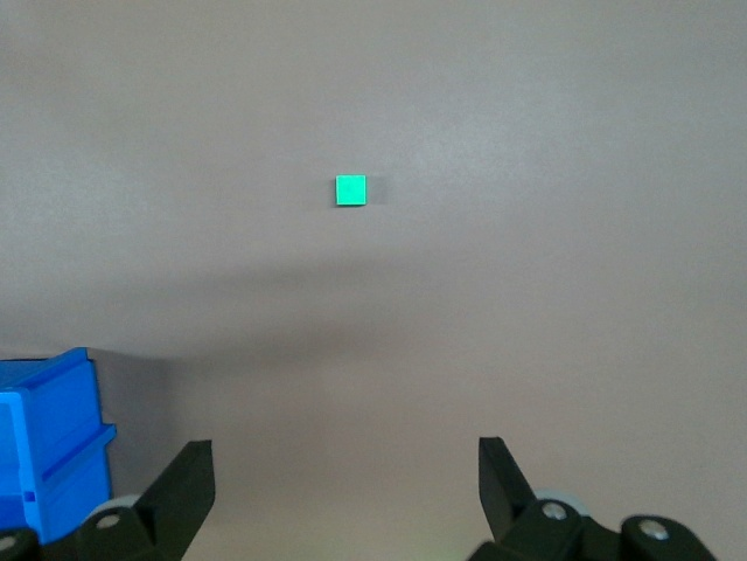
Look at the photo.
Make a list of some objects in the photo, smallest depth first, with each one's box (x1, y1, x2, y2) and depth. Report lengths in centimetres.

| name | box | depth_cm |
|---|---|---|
| blue plastic bin | [0, 348, 116, 543] | 54.9 |
| green cube | [336, 175, 366, 206] | 55.5 |

